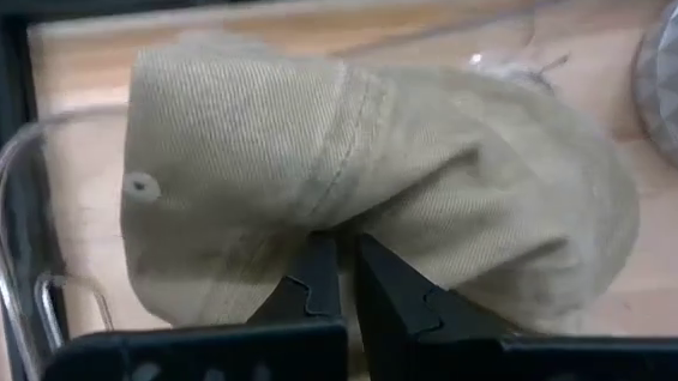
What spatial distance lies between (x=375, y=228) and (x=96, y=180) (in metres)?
0.183

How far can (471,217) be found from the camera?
11.2 centimetres

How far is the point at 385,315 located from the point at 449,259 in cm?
4.8

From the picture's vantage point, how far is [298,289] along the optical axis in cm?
7.1

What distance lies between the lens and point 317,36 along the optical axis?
219mm

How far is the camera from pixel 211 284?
0.381 feet

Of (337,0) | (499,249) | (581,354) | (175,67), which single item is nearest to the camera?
(581,354)

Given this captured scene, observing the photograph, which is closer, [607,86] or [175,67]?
[175,67]

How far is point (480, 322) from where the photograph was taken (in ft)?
0.207

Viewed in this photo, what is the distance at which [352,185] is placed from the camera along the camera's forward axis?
0.101 metres

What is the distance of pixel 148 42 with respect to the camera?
8.40 inches

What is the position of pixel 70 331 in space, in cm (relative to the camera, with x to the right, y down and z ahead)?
(-15.8, 8.3, 22.2)

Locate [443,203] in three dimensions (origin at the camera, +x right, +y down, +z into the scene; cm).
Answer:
(2.9, 0.4, 11.1)

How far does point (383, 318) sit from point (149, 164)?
0.070 meters

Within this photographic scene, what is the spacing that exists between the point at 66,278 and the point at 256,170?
0.194 m

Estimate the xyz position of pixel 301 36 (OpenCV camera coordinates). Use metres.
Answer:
(-0.021, -0.087, 0.218)

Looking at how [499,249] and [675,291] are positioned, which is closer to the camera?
[499,249]

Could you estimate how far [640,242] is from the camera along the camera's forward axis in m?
0.237

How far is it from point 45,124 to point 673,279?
38.1 cm

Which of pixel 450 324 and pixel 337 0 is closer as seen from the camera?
pixel 450 324

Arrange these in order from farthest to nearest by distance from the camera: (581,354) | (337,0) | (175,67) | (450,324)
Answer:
(337,0) > (175,67) > (450,324) > (581,354)

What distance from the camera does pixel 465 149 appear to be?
114 millimetres
